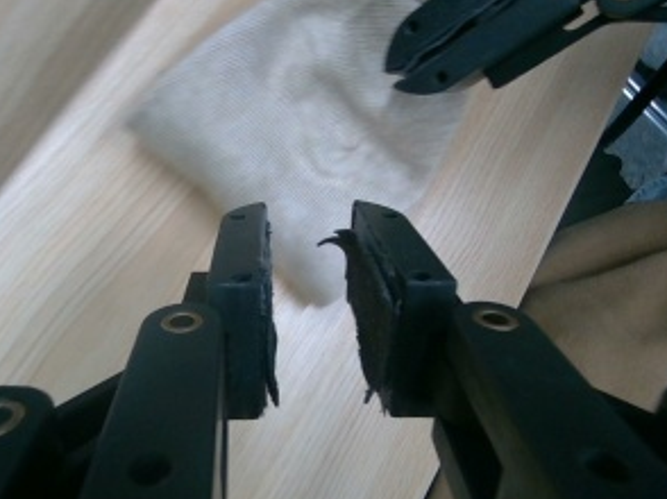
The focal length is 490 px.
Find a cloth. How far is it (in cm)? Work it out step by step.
Position in the image: (275, 119)
Endpoints: (239, 18), (419, 193)
Apparent size = sqrt((419 - 239)^2 + (193 - 18)^2) = 251 px
Physical size ≈ 8.9 cm
Distance from the camera = focal length * physical size / apparent size = 490 * 8.9 / 251 = 17.4 cm
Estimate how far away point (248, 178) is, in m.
0.160
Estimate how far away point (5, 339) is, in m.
0.144
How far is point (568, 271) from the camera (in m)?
0.262
